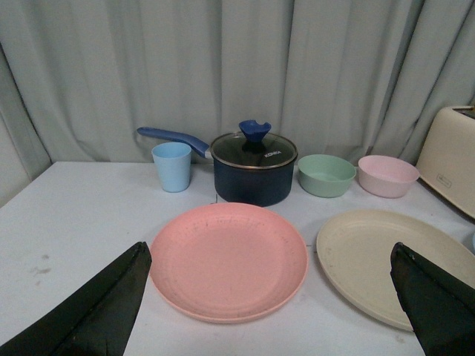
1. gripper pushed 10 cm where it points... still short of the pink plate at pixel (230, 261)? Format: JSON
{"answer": true}
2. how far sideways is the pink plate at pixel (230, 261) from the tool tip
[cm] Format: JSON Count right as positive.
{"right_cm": -1.9}
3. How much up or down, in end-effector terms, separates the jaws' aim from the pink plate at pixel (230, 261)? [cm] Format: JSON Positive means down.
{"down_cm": 25.8}
